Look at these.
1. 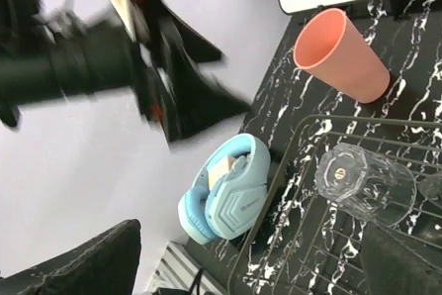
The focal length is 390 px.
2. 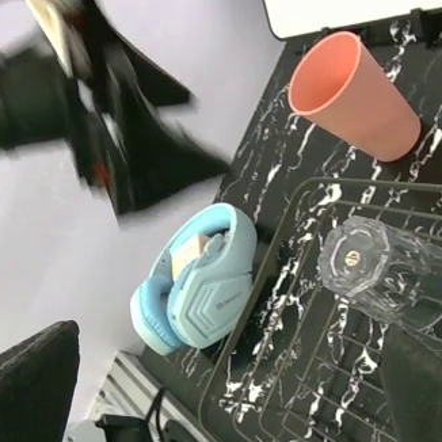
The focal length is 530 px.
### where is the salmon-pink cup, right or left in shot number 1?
right

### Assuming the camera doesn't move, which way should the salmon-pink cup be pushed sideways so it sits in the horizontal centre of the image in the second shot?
left

